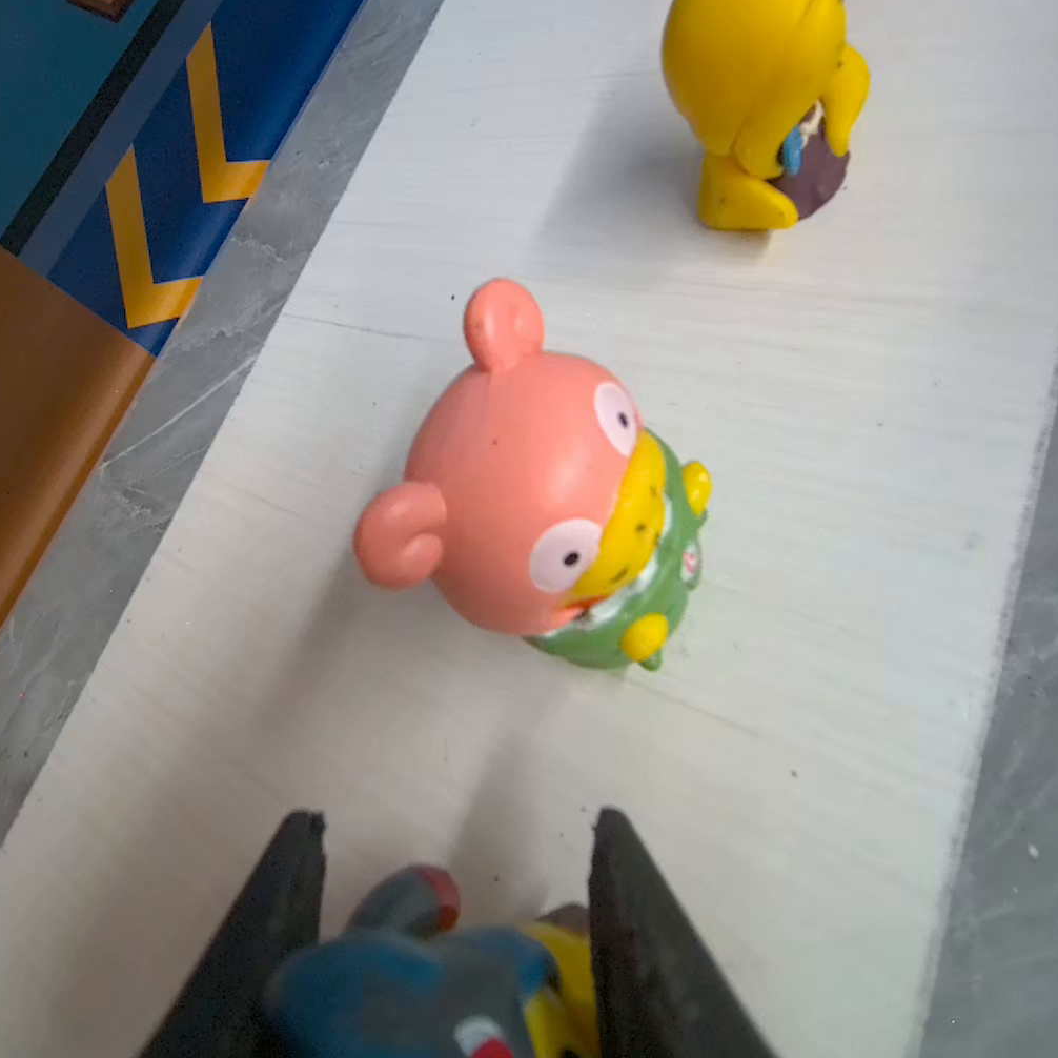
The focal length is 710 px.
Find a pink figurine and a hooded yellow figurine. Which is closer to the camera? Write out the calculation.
Pink figurine: pixel (547, 510), depth ≈ 9.8 cm
Hooded yellow figurine: pixel (765, 73), depth ≈ 12.7 cm
Compare the depths: 9.8 < 12.7
Answer: pink figurine
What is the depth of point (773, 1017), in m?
0.10
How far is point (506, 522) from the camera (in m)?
0.10
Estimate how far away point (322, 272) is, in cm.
23.2
